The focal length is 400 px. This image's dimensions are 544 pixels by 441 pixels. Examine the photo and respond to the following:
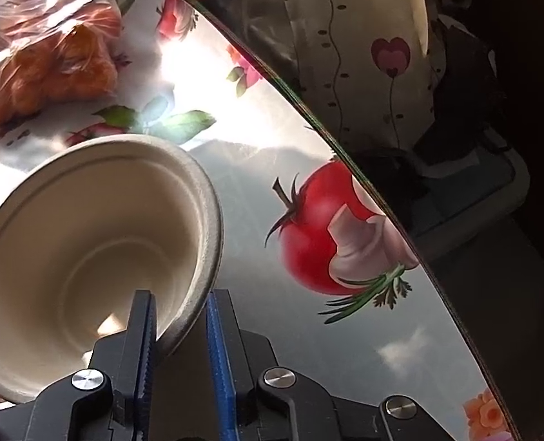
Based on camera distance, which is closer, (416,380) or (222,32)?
(416,380)

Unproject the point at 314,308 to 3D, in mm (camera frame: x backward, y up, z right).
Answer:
(-175, -39, 20)

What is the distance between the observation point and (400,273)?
0.553ft

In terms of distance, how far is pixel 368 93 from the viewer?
1.331 feet

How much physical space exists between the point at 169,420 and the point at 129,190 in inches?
4.34

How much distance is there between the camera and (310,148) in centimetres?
20.8

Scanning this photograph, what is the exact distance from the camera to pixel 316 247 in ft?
0.624

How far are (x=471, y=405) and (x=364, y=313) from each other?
0.064 m

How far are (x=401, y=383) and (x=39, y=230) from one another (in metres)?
0.186

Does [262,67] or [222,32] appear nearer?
[262,67]

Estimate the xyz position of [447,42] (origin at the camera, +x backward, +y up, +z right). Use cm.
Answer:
(-49.7, 24.7, 27.0)

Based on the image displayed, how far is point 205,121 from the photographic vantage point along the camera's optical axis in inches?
9.99

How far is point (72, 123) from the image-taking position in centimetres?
28.6

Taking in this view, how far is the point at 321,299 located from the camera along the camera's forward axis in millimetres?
176

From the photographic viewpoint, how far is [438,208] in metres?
0.568

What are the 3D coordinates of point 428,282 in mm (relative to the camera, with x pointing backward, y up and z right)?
(-162, -27, 69)

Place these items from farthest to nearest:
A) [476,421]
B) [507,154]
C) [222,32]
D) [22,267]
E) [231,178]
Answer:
[507,154] > [222,32] > [231,178] > [22,267] > [476,421]

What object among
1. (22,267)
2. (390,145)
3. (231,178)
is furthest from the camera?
(390,145)

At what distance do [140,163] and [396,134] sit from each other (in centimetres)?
32.4

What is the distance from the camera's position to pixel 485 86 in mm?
515

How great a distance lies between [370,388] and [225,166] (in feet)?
0.478

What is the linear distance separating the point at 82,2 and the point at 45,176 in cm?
21.0

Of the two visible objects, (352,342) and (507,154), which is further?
(507,154)
